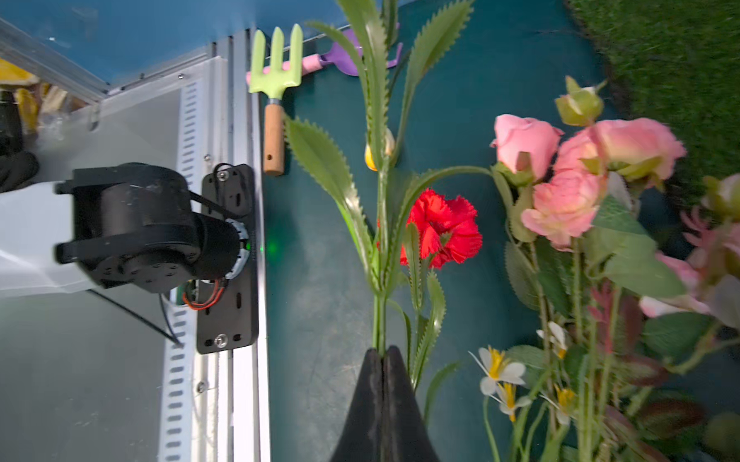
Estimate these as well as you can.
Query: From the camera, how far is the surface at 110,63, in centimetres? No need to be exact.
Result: Approximately 45 centimetres.
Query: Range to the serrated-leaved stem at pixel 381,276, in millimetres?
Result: I'd say 98 millimetres.
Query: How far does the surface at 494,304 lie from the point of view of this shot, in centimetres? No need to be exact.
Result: 26 centimetres, roughly.
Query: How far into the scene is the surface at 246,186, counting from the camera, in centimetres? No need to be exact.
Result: Looks like 35 centimetres.
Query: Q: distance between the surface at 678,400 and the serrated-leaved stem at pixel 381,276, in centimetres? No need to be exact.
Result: The distance is about 25 centimetres.
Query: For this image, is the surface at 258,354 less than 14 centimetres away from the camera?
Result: nope
